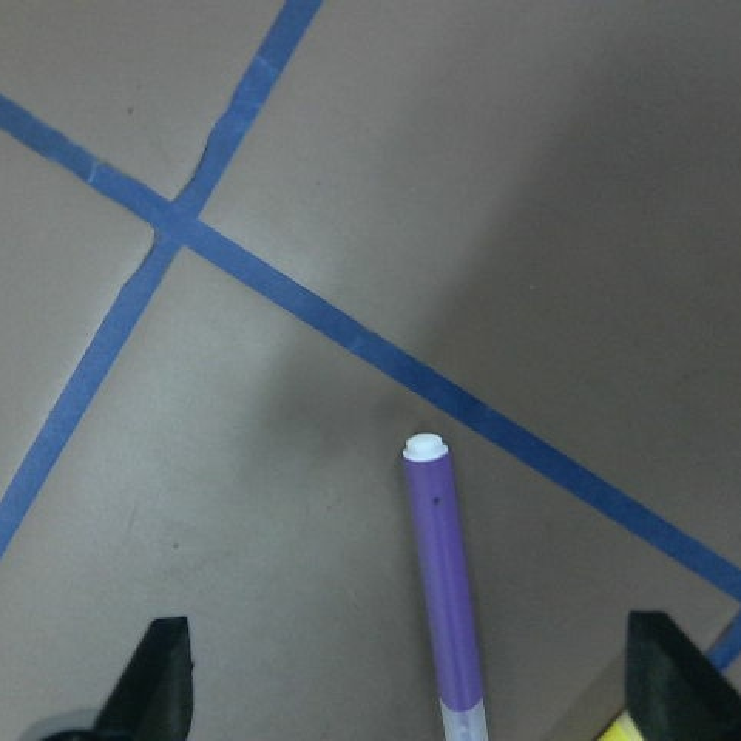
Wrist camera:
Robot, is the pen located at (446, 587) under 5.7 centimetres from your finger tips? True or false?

False.

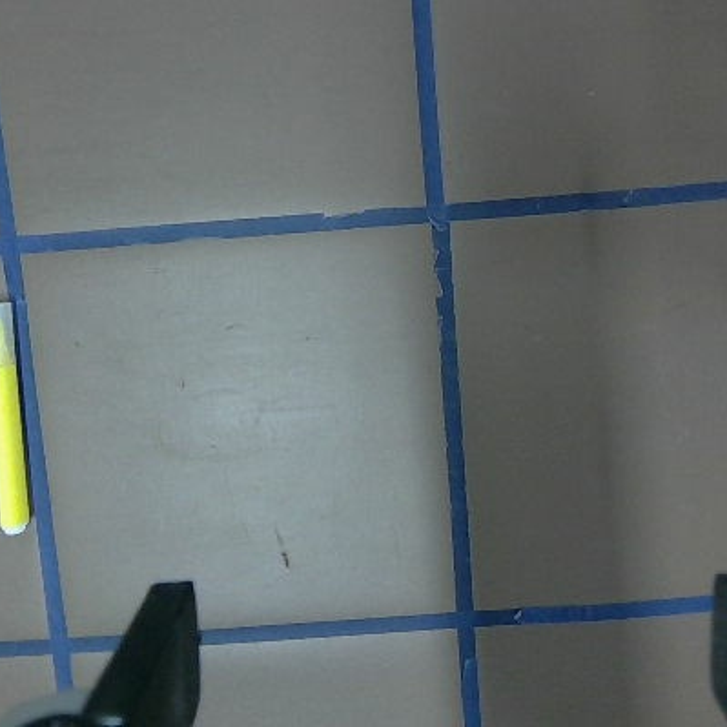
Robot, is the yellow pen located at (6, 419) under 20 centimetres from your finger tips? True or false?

False.

